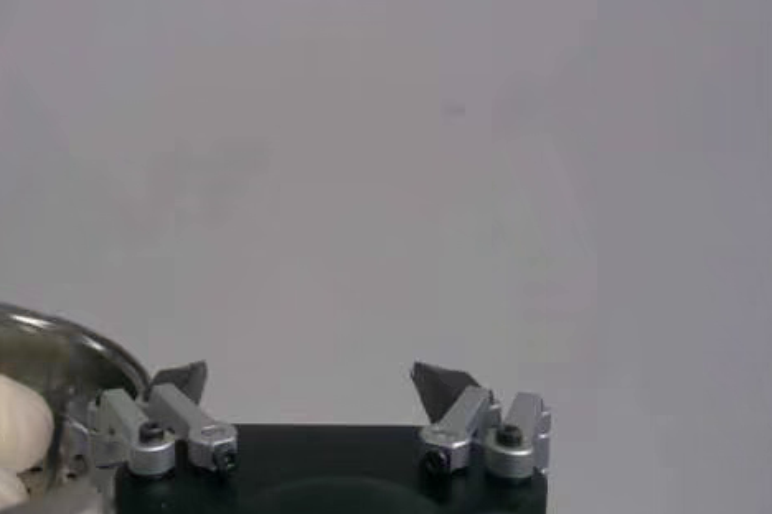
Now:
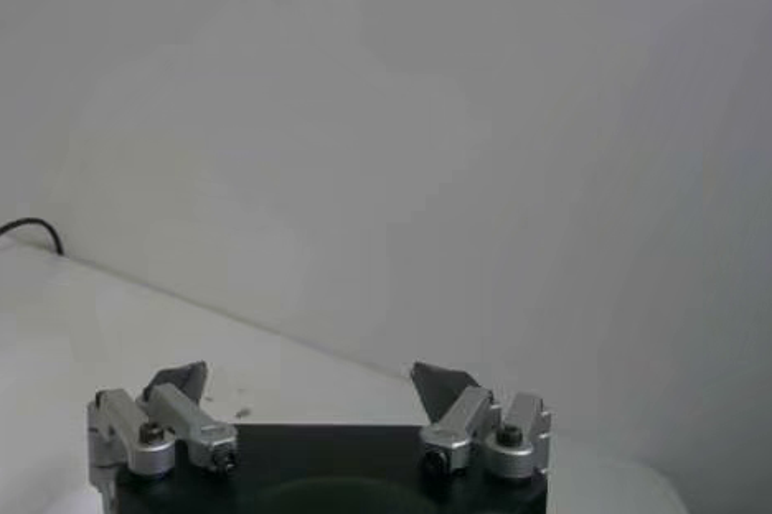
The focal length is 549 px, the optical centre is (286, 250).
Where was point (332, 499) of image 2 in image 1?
on the gripper
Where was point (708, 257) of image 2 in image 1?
out of view
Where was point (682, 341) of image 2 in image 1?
out of view
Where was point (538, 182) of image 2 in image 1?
out of view
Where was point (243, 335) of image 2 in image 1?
out of view
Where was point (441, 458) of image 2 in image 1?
on the gripper
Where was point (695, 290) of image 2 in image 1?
out of view
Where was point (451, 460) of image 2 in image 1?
on the gripper
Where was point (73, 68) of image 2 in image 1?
[256, 323]
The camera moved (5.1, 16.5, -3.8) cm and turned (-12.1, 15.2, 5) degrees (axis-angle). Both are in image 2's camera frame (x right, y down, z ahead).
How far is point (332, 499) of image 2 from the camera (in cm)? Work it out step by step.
Same point in image 1: it moves with the camera, so can't triangulate
Depth ≈ 13.4 cm
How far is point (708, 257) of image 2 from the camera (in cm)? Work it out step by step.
Same point in image 1: out of view, so can't triangulate
Depth ≈ 43.8 cm
